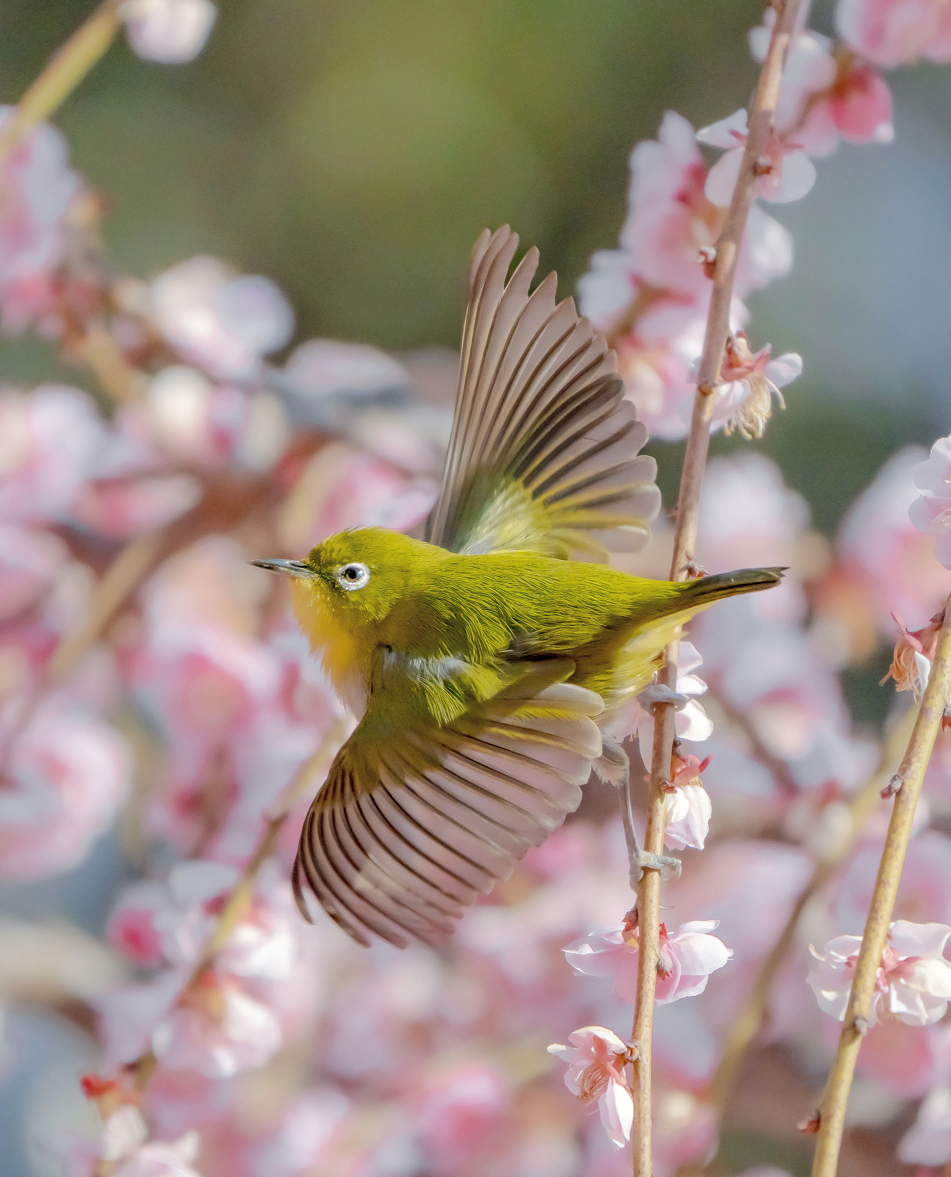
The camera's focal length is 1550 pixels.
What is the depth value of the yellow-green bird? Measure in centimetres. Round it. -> 29 cm.
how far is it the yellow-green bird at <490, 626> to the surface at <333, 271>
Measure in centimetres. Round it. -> 16 cm.
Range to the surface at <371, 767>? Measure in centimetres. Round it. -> 29 cm.
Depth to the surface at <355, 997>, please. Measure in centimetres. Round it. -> 41 cm.
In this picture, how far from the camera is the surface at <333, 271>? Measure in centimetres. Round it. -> 42 cm.
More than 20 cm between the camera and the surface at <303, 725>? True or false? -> True.
